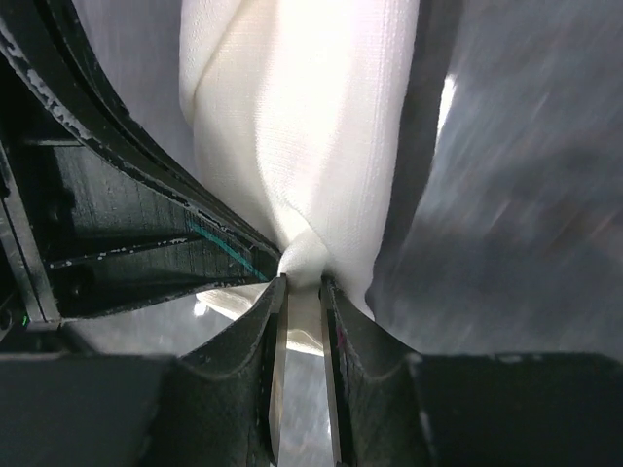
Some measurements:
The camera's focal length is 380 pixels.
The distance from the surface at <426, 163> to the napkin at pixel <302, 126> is 4.4 centimeters.
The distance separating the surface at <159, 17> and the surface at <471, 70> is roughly 14.4 centimeters.
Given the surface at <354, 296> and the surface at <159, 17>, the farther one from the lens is the surface at <159, 17>.
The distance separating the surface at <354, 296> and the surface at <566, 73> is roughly 9.2 centimeters.
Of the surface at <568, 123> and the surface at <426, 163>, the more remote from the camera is the surface at <426, 163>.
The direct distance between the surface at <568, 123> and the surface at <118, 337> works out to 33.2 centimeters.
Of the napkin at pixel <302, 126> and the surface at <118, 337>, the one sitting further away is the surface at <118, 337>.
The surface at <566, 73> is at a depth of 9.2 centimeters.
